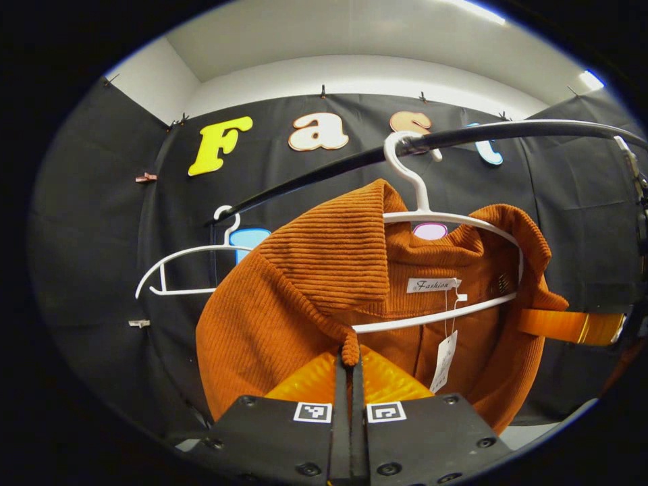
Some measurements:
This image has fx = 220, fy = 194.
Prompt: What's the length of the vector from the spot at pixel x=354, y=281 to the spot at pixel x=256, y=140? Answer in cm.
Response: 89

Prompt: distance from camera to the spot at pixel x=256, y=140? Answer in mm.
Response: 781

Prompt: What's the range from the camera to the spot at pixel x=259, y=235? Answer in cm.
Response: 69

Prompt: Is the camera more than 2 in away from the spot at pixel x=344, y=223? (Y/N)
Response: Y.

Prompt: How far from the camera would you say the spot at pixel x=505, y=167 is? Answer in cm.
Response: 69

